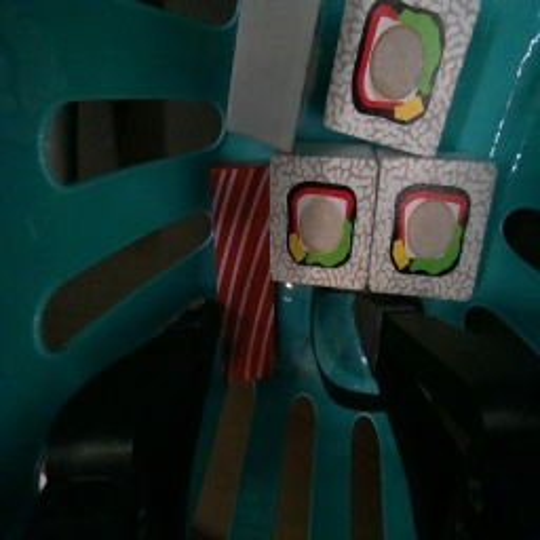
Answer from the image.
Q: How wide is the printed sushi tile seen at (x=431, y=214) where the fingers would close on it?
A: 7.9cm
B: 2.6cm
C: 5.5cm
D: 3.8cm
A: D
